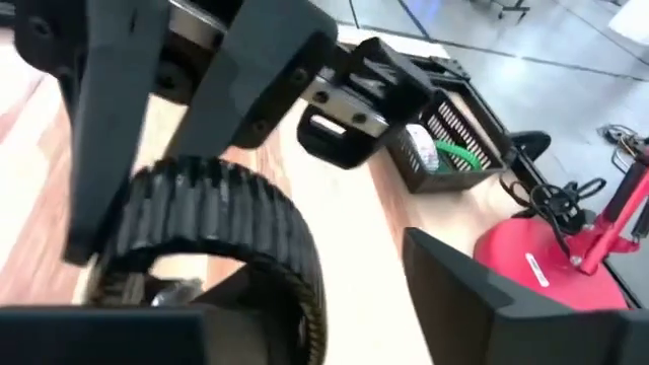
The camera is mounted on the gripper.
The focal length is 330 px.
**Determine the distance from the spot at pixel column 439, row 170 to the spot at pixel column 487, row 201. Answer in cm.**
7.2 centimetres

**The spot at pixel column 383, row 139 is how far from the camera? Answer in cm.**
14.6 centimetres

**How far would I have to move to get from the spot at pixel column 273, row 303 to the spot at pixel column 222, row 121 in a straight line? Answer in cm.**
4.1 centimetres

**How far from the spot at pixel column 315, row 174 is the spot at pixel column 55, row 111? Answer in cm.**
27.0 centimetres

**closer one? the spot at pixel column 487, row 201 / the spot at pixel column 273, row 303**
the spot at pixel column 273, row 303

